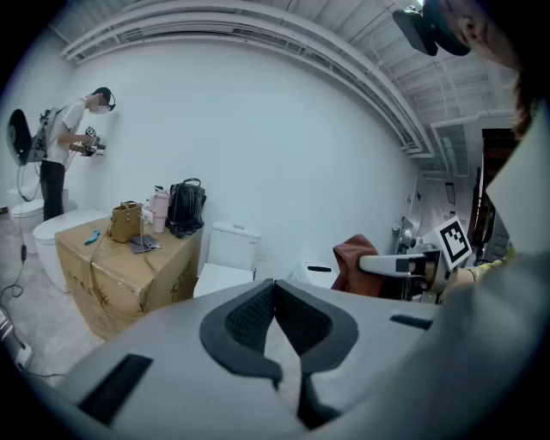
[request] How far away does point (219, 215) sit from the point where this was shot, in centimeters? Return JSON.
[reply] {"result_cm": 104.6}
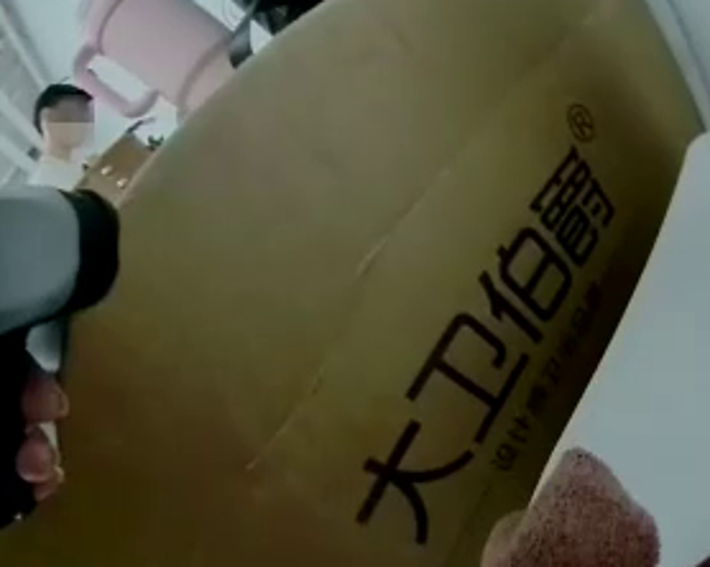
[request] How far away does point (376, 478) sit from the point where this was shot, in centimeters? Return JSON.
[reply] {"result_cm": 23.9}
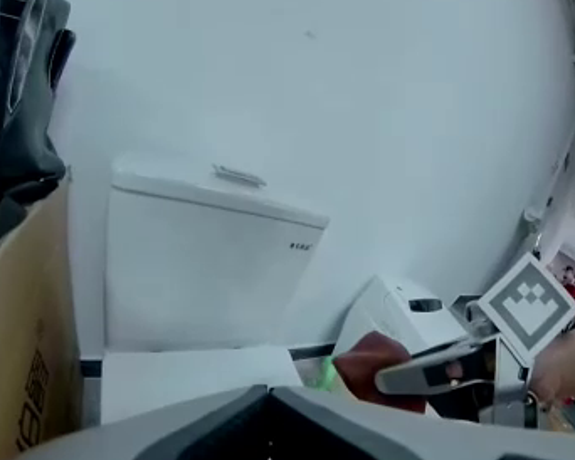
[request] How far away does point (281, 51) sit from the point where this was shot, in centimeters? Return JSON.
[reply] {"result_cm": 48.4}
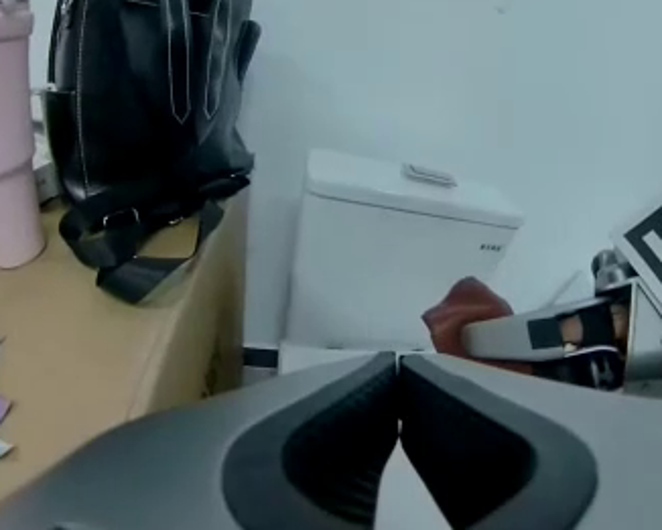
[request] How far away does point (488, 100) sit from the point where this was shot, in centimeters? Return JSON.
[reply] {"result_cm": 49.6}
